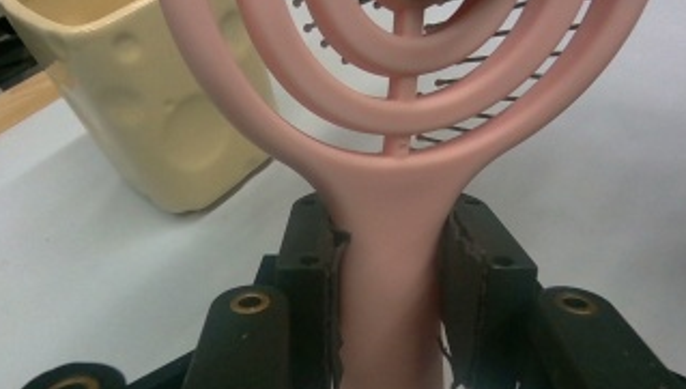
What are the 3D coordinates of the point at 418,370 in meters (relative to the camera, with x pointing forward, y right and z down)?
(0.088, 0.014, 0.034)

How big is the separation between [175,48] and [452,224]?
151mm

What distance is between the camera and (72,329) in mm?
216

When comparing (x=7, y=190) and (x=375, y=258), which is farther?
(x=7, y=190)

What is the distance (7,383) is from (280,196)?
0.15 metres

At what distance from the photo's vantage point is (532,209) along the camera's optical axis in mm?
228

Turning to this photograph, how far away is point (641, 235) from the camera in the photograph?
21.1 cm

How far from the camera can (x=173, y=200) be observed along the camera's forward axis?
0.784 feet

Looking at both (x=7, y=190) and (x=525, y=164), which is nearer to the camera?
(x=525, y=164)

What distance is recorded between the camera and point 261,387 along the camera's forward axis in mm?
54

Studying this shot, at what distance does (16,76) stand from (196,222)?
5.679 feet

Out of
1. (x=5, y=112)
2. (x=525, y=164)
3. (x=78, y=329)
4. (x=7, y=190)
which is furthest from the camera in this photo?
(x=5, y=112)

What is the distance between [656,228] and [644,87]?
108 millimetres

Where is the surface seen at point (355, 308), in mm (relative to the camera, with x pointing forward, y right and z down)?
(89, 2, 22)

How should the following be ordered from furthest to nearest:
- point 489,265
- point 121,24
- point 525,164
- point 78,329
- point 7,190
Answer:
point 7,190
point 525,164
point 78,329
point 121,24
point 489,265

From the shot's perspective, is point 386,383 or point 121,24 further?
point 121,24

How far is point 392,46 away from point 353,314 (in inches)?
1.94

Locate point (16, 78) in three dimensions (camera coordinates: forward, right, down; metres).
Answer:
(1.573, -1.099, -0.390)

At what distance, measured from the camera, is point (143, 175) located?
0.23 metres

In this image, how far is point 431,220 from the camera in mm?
86

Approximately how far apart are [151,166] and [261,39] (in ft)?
0.56

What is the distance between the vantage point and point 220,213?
253 mm

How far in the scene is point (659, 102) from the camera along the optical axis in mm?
267
